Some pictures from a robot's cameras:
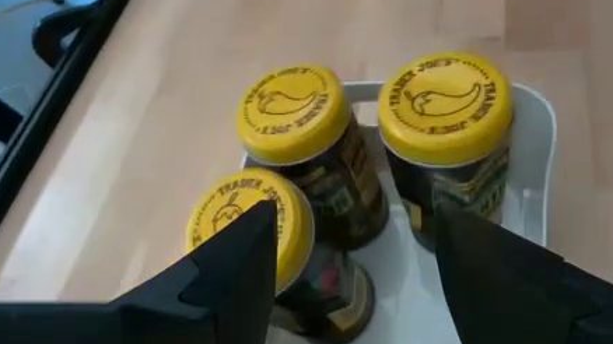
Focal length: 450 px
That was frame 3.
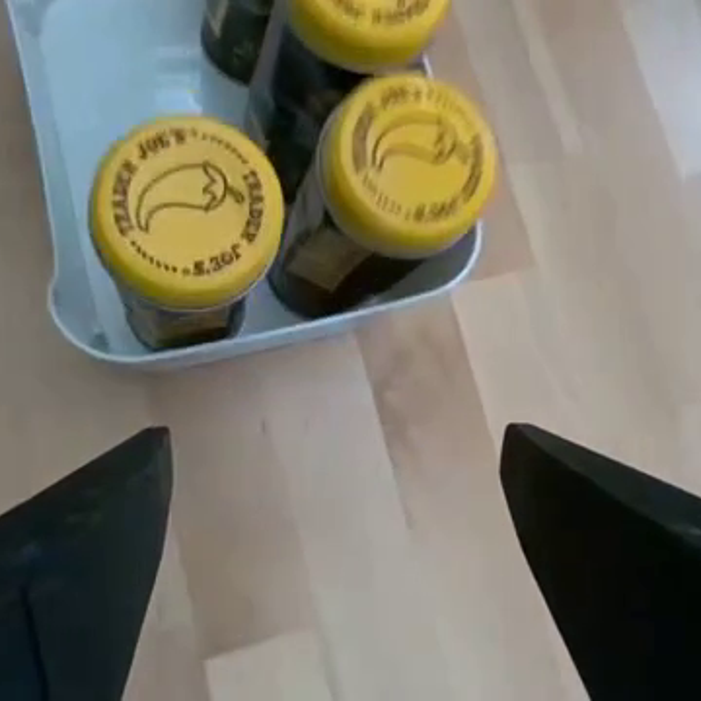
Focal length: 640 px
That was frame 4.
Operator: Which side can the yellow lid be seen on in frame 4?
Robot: Left.
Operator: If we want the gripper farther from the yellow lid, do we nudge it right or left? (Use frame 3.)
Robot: Left.
